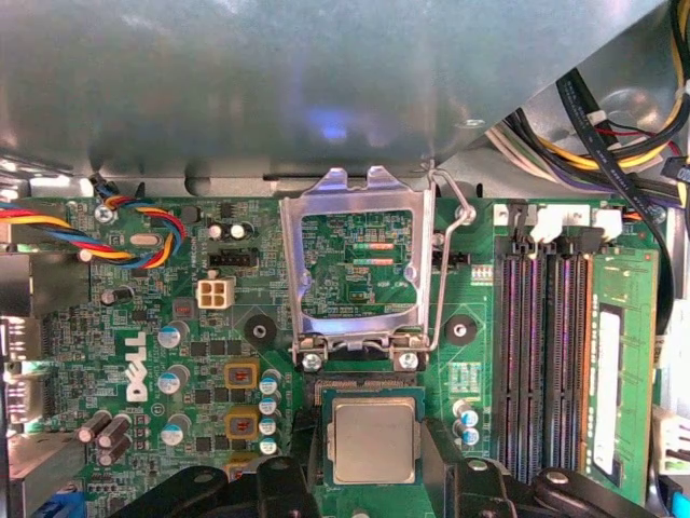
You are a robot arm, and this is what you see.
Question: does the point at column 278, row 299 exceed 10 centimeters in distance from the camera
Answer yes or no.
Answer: yes

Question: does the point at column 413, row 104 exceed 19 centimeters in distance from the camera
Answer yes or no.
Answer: no

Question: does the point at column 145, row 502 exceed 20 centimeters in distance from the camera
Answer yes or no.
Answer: no

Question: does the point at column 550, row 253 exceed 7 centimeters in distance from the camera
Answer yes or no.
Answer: yes

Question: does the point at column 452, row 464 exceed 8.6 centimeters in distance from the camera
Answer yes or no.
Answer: yes

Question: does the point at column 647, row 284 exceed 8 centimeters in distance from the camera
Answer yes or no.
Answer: yes

